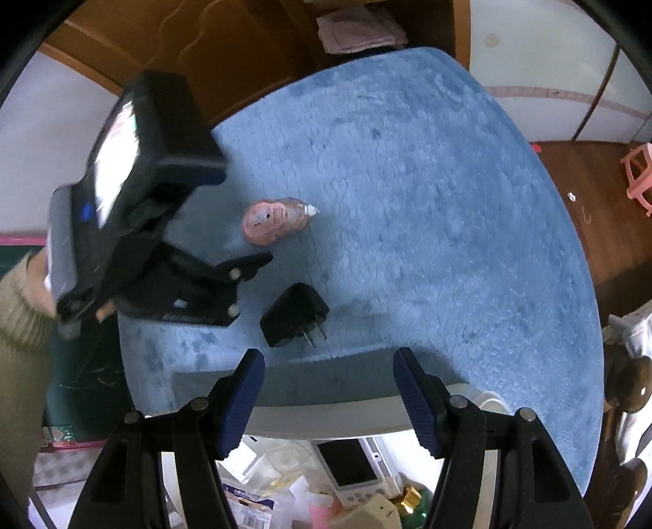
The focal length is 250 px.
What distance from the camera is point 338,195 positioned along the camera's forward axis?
0.226 m

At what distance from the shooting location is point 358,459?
166 mm

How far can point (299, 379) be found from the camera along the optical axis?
216 mm

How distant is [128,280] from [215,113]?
1377 mm

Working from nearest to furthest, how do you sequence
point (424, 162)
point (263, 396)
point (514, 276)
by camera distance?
point (514, 276) < point (424, 162) < point (263, 396)

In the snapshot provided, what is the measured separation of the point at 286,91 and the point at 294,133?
0.328 feet

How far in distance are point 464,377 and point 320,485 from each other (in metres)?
0.174

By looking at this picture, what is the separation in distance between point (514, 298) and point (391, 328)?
0.358ft

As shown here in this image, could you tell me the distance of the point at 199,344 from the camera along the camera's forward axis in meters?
0.260

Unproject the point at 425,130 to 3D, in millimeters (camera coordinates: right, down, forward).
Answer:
(96, -160, 205)

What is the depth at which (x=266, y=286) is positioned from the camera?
23.9 cm

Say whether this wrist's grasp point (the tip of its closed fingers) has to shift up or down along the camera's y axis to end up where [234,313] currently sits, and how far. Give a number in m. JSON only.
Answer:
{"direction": "up", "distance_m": 0.021}

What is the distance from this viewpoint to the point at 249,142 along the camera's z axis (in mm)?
278

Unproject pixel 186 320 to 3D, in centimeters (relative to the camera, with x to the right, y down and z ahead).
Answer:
(-8.4, 1.9, 13.0)

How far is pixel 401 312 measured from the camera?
19.6 cm

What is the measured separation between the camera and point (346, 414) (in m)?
0.158

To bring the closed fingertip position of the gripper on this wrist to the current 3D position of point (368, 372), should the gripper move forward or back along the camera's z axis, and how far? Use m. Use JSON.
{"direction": "forward", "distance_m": 0.069}

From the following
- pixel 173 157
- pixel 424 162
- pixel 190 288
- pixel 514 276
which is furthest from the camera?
pixel 424 162

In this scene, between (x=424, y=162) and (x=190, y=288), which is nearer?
(x=190, y=288)

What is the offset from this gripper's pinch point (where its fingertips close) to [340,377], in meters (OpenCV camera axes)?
(0.008, 0.039, 0.076)

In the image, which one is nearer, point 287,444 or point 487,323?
point 487,323

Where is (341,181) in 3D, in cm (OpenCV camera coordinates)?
(1.1, -10.3, 22.7)

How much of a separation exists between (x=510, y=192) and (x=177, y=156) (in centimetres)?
24.4

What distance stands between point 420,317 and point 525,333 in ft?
0.311

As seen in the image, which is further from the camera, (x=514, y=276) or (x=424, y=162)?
(x=424, y=162)

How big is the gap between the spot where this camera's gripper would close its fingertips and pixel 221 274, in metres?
0.087

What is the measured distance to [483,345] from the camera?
171mm
